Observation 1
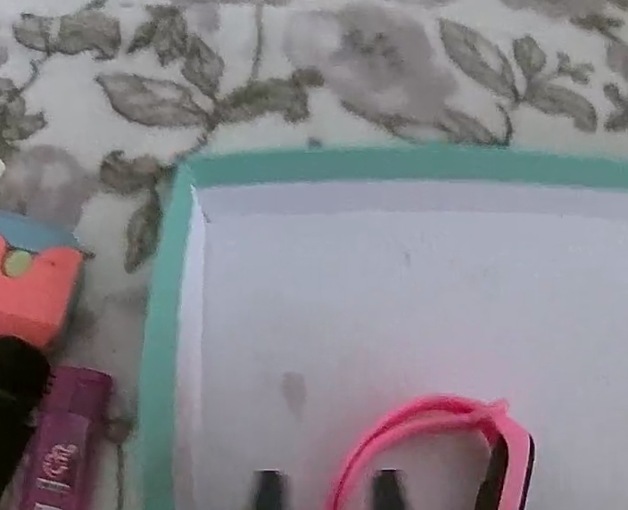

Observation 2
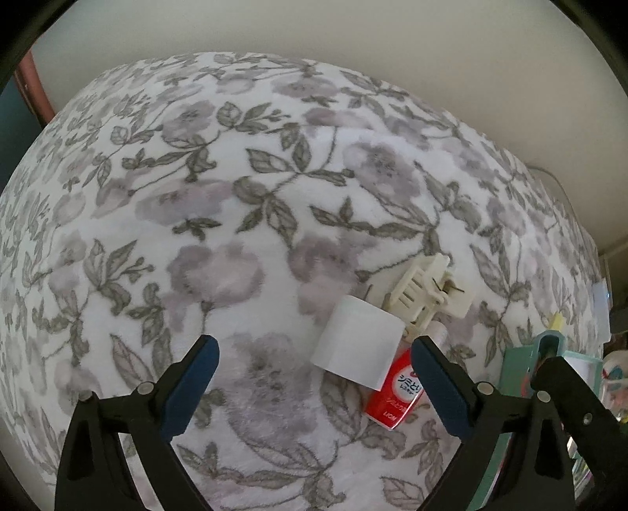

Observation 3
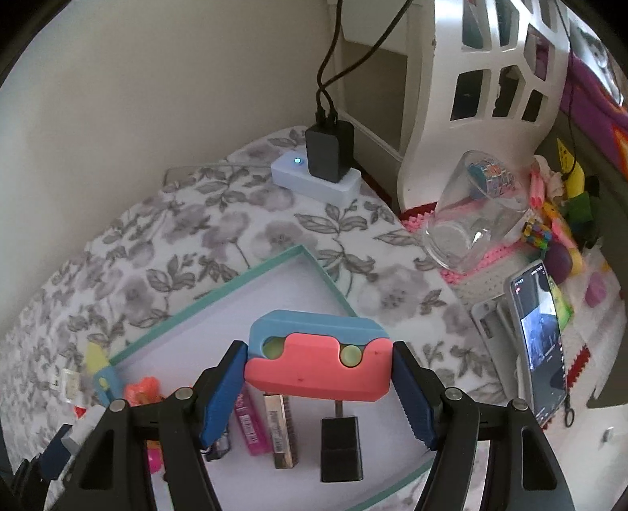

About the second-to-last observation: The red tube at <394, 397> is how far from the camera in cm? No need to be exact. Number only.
12
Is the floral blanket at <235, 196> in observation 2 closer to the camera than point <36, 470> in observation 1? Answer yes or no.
no
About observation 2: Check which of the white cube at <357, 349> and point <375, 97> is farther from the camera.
point <375, 97>
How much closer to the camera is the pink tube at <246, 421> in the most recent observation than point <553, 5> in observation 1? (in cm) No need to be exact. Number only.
9
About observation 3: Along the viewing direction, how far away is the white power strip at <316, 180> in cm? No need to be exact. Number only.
29
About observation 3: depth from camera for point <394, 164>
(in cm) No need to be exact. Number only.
36
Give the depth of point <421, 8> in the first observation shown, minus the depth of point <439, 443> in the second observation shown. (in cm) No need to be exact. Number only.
12
